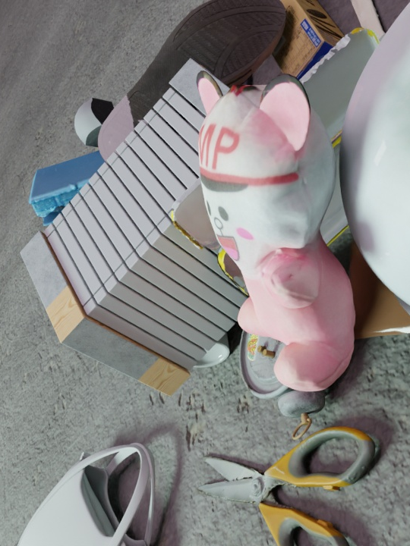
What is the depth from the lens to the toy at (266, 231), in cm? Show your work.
Opposite edges: (260, 85), (295, 390)
True span across the view ≈ 20.8 cm
Span in the image = sqrt((295 - 260)^2 + (390 - 85)^2) = 307 px
Focal length ≈ 700 px
Distance = focal length * true span / span in the image = 700 * 20.8 / 307 = 47.4 cm
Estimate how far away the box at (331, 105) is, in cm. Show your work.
Opposite edges: (179, 231), (377, 37)
True span across the view ≈ 22.2 cm
Span in the image = sqrt((377 - 179)^2 + (231 - 37)^2) = 277 px
Distance = focal length * true span / span in the image = 700 * 22.2 / 277 = 56.1 cm
